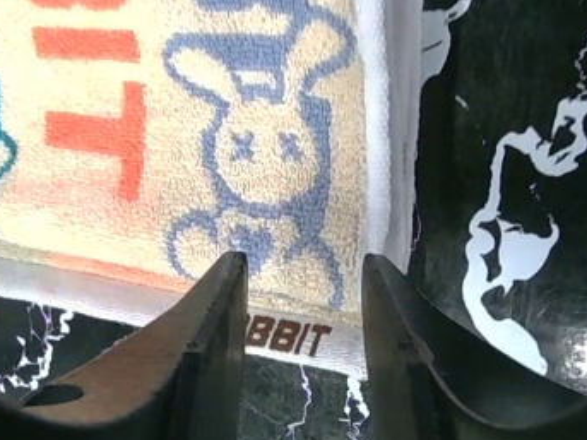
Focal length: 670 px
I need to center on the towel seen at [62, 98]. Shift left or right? Left
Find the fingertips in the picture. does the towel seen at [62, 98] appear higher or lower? Higher
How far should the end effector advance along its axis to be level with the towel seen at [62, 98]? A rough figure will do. 7cm
